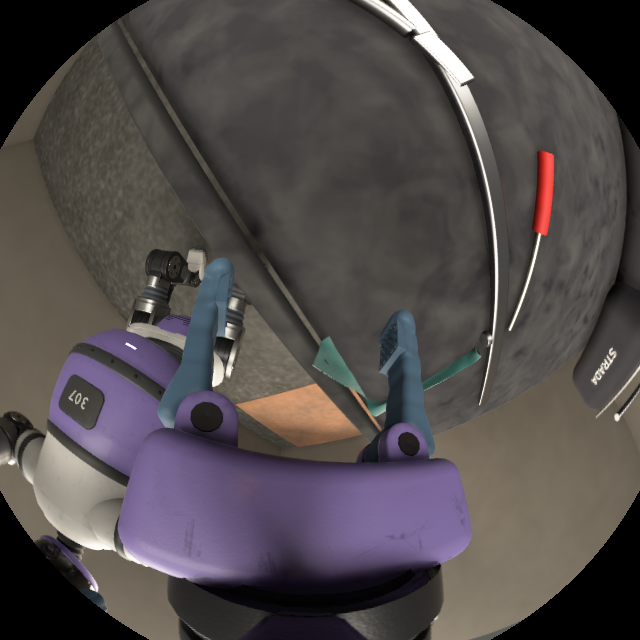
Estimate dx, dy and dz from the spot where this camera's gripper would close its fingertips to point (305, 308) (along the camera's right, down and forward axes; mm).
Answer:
(-10, 0, 74)

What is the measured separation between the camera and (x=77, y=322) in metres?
0.823

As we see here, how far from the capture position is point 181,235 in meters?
0.920

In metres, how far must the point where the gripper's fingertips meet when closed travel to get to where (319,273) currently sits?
0.041

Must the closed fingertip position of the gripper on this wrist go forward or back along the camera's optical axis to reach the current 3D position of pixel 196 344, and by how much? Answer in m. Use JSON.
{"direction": "back", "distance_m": 0.066}

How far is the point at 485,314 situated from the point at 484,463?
84.61 inches

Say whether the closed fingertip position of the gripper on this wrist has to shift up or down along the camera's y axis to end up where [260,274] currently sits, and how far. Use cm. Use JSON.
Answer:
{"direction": "up", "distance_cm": 2.5}

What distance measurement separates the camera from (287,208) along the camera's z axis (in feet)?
0.449

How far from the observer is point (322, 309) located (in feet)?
0.631

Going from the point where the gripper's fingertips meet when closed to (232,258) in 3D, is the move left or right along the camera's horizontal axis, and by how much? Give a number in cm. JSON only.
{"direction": "left", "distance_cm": 6.5}

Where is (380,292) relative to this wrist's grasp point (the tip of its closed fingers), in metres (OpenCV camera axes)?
(0.054, -0.011, 0.039)

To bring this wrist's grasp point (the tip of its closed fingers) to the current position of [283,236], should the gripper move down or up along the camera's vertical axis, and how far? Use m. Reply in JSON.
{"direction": "up", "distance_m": 0.050}

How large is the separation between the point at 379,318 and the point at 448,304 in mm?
70

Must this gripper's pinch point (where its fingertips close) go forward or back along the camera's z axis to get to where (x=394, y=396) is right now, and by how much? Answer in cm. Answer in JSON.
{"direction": "back", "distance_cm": 4.3}

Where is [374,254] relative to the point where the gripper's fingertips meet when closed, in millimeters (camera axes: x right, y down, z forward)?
(45, -37, 20)

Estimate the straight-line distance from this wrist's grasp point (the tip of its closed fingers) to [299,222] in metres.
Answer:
0.058

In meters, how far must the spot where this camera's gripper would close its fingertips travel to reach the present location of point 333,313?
0.060

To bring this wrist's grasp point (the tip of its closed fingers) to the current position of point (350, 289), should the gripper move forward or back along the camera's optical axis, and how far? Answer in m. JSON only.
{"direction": "forward", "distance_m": 0.038}

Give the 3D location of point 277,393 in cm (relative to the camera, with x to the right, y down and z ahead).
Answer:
(-34.4, 59.5, 167.8)

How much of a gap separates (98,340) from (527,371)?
2.805 ft
